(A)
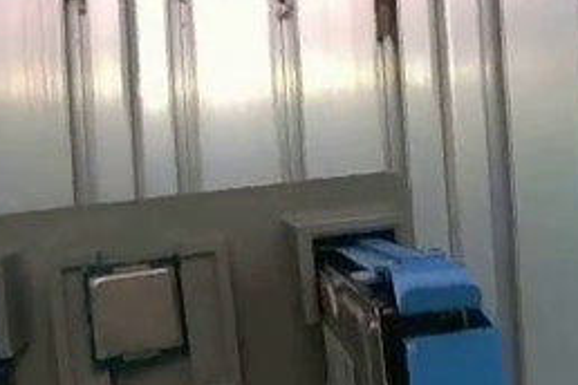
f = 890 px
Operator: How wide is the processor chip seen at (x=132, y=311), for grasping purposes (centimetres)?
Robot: 3.2 centimeters
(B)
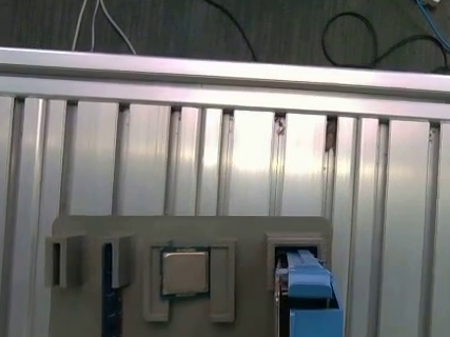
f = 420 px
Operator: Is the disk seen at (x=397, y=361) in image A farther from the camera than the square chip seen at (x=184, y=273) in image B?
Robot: no
